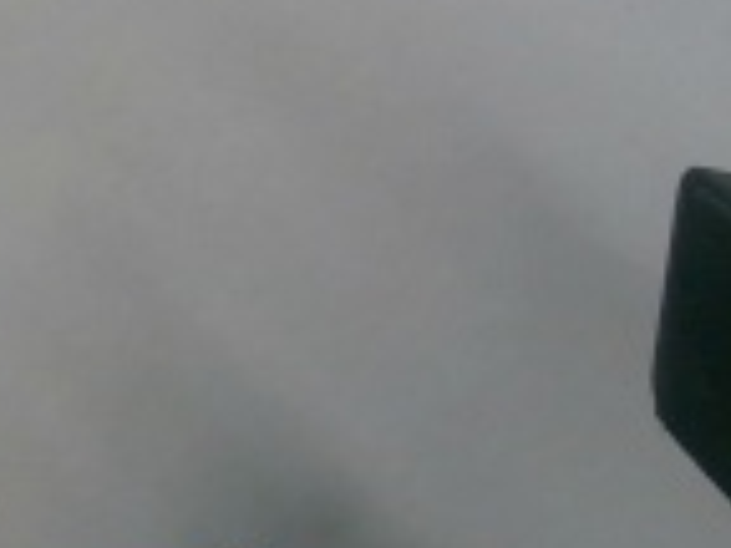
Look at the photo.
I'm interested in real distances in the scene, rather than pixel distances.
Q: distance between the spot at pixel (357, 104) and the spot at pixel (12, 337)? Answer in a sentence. The vector from the spot at pixel (357, 104) to the spot at pixel (12, 337) has a length of 6.3 cm.
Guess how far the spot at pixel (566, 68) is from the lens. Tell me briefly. The spot at pixel (566, 68) sits 17.8 cm from the camera.
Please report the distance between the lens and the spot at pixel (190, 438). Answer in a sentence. Judging by eye, the spot at pixel (190, 438) is 15.2 cm from the camera.
